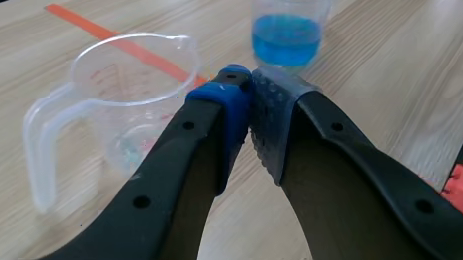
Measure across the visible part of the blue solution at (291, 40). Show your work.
True span ≈ 7.4 cm
Endpoints: (252, 40), (320, 40)
Span in the image = 320 - 252 = 68 px
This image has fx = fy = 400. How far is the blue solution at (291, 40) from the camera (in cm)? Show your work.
Distance from the camera = focal length * true span / span in the image = 400 * 7.4 / 68 = 43.5 cm
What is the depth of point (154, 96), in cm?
33.9
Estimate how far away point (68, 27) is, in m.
0.516
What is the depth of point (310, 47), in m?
0.432
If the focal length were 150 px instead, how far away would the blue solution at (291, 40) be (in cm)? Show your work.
Distance from the camera = focal length * true span / span in the image = 150 * 7.4 / 68 = 16.3 cm
